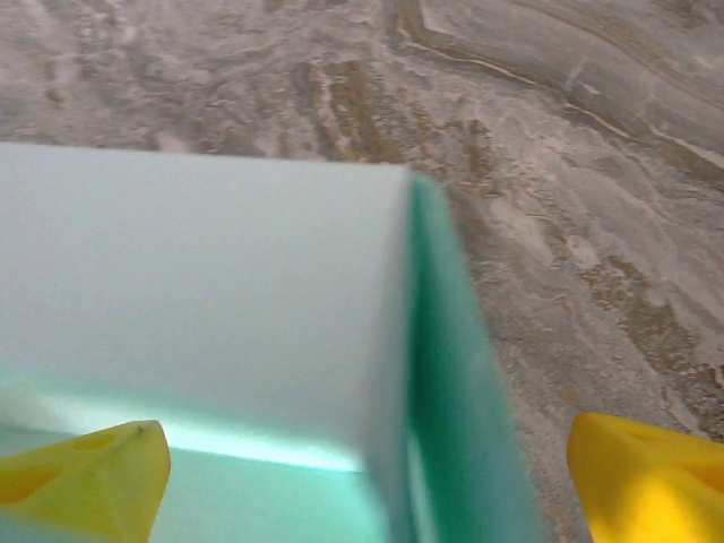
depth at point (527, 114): 9 inches
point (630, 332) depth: 8 inches
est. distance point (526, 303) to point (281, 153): 5 inches
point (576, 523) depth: 7 inches
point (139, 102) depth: 8 inches
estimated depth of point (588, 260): 8 inches
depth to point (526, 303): 8 inches
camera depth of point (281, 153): 8 inches
